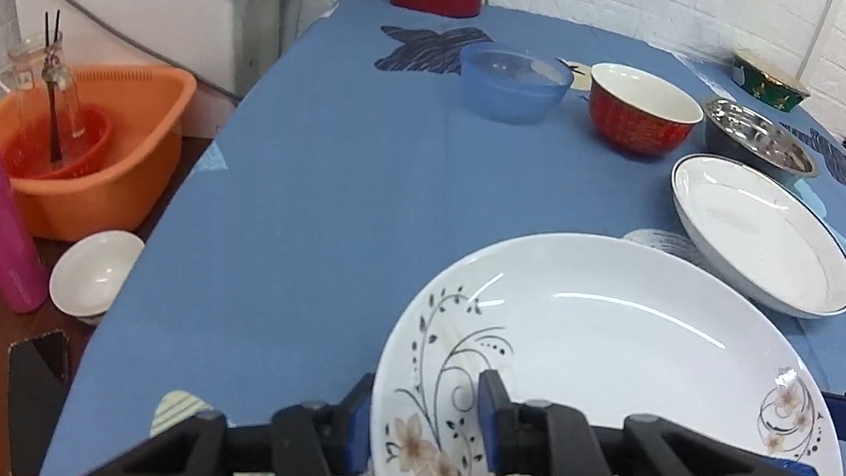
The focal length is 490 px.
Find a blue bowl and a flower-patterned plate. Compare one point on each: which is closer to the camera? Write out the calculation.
Blue bowl: at (507, 85), depth: about 36.6 cm
Flower-patterned plate: at (608, 327), depth: about 19.3 cm
Compare the depths: 19.3 < 36.6
Answer: flower-patterned plate
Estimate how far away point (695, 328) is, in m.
0.194
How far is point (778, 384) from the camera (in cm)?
16.9
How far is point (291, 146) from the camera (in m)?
0.322
